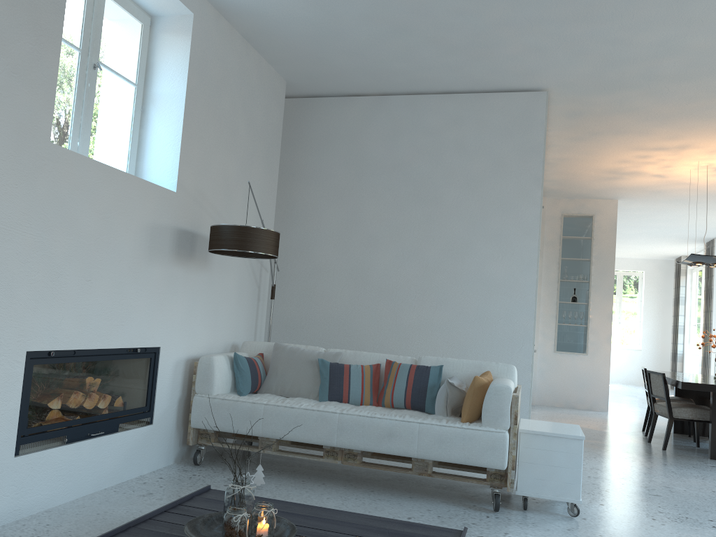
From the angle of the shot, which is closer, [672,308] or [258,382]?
[258,382]

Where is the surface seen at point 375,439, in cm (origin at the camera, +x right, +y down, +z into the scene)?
(11, 101, 386)

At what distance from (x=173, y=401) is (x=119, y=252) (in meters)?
1.18

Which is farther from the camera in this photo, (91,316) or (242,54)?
(242,54)

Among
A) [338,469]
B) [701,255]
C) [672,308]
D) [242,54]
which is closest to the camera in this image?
[338,469]

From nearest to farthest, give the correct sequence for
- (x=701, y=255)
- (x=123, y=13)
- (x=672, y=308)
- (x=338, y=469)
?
(x=123, y=13) → (x=338, y=469) → (x=701, y=255) → (x=672, y=308)

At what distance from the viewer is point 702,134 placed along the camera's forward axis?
632cm

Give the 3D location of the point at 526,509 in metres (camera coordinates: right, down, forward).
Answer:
(1.02, 1.41, 3.75)

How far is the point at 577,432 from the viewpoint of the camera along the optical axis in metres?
3.83

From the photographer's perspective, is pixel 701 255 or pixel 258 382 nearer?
pixel 258 382

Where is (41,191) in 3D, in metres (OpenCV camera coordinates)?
(-1.53, -0.41, 3.00)

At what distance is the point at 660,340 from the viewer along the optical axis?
15703 millimetres

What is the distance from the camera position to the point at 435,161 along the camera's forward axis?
565 centimetres

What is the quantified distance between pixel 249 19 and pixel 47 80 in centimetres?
198

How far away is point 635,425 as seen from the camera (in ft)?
26.4

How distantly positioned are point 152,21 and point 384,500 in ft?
11.6

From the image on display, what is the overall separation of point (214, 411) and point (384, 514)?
1374 millimetres

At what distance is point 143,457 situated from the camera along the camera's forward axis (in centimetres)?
392

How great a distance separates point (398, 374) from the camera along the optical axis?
4370 millimetres

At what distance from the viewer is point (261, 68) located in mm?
5229

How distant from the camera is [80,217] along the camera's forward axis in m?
3.26

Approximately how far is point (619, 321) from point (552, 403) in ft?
25.3

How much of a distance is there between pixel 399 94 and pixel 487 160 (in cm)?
107
